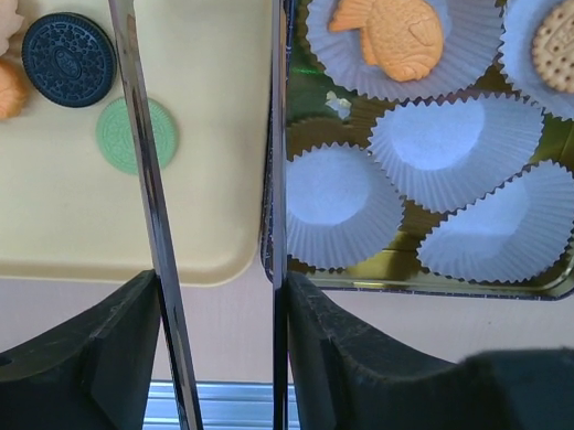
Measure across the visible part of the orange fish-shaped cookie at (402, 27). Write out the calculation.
Real span ≈ 5.1 cm
Endpoints: (336, 11), (443, 38)
Span in the image = √((443 − 336)² + (38 − 11)²) = 110 px
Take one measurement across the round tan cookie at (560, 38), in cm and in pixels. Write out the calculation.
Real span ≈ 3.9 cm
Endpoints: (560, 3), (560, 90)
Span in the image = 90 − 3 = 87 px
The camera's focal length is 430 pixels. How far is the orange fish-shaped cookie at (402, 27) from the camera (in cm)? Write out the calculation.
Distance = focal length × real span / span in the image = 430 × 5.1 / 110 = 19.9 cm
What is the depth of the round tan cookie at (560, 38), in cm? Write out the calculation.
Distance = focal length × real span / span in the image = 430 × 3.9 / 87 = 19.3 cm
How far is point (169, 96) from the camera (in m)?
0.235
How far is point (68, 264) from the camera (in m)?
0.283
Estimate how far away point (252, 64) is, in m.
0.226
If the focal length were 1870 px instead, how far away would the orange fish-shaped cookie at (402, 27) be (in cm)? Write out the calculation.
Distance = focal length × real span / span in the image = 1870 × 5.1 / 110 = 86.7 cm
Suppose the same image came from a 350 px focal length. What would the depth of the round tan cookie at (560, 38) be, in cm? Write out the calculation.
Distance = focal length × real span / span in the image = 350 × 3.9 / 87 = 15.7 cm
